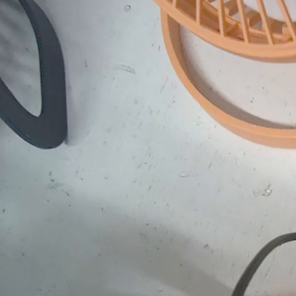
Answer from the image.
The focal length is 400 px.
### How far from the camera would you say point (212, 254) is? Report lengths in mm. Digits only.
183

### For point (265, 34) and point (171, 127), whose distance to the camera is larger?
point (171, 127)

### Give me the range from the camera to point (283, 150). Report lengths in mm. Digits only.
181

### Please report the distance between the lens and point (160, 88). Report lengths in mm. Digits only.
221

